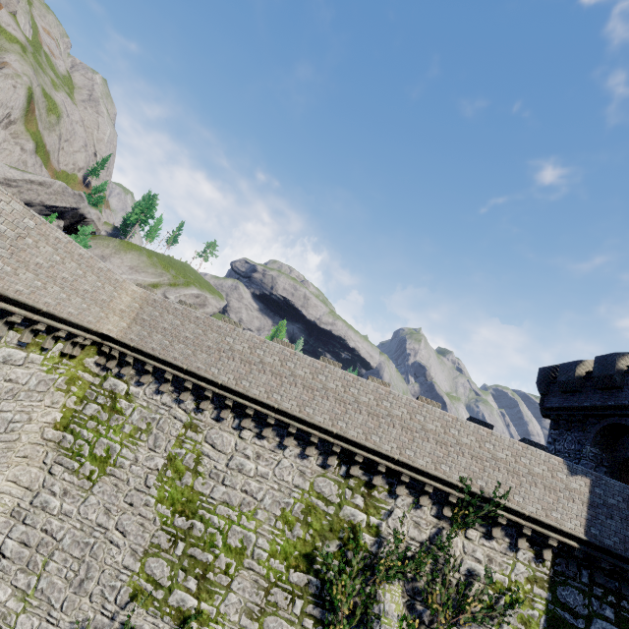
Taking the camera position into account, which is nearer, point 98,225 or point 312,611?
point 312,611

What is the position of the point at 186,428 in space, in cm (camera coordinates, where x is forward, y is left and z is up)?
(1366, 557, -493)

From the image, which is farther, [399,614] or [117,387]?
[117,387]

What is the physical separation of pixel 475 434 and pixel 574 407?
968cm

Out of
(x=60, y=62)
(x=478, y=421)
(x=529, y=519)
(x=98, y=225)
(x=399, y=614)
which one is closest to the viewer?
(x=399, y=614)

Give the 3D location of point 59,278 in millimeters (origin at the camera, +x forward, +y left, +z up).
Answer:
(11156, 9047, 1273)

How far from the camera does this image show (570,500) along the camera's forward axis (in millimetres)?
12547

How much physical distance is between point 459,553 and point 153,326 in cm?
1597

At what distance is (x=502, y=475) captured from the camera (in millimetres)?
12797

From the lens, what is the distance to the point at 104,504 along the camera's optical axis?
12734 mm

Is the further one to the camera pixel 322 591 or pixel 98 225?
pixel 98 225

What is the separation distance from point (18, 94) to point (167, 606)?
79990 millimetres

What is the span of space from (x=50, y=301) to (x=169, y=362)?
4817mm

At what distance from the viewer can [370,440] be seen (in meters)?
13.1

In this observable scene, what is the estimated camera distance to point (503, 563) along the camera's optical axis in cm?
1230

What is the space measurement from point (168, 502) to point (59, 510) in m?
4.34

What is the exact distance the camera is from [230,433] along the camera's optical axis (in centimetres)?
1361

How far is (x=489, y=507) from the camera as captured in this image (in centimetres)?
1238

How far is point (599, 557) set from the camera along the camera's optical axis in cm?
1205

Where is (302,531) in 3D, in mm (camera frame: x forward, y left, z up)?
(12547, 490, -8646)

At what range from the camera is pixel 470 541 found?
1252 centimetres

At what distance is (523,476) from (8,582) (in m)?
20.4

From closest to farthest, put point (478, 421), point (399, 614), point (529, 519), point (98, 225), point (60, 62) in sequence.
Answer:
point (399, 614) < point (529, 519) < point (478, 421) < point (98, 225) < point (60, 62)
